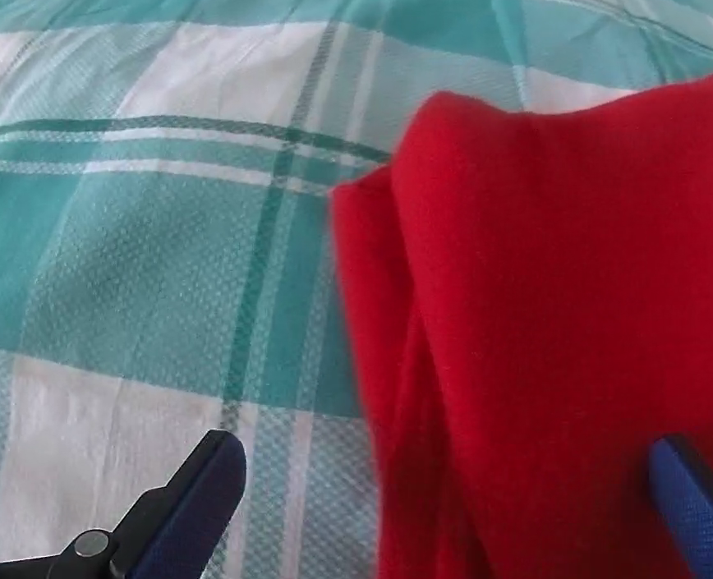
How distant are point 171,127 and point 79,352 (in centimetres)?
8.9

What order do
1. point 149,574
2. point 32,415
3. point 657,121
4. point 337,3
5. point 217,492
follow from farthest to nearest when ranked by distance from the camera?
1. point 337,3
2. point 657,121
3. point 32,415
4. point 217,492
5. point 149,574

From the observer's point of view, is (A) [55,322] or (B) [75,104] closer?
(A) [55,322]

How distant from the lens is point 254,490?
0.433ft

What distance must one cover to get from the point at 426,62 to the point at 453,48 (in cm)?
2.1

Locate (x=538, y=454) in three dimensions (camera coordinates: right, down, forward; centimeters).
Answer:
(3.9, 3.7, 10.2)

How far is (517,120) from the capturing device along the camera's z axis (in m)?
0.154

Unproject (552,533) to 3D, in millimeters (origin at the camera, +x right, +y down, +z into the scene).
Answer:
(41, 54, 96)

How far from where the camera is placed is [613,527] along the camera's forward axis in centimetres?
9.6

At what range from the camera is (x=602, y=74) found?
21.7cm

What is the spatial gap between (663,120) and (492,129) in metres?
0.078

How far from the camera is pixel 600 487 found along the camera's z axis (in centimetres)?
9.9

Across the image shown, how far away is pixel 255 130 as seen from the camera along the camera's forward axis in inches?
7.07

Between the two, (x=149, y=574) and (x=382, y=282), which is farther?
(x=382, y=282)

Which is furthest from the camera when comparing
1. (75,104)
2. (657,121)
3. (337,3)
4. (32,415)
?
(337,3)

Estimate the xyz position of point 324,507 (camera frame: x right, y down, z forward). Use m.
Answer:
(-0.011, 0.060, 0.131)

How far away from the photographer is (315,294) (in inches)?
6.15

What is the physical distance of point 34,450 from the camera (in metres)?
0.129

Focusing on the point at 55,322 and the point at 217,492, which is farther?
the point at 55,322

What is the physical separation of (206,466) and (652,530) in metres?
0.102

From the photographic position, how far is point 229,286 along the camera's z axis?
15.5 centimetres

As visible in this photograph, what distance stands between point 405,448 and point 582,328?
5.4 centimetres

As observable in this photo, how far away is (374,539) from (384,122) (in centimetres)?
14.9
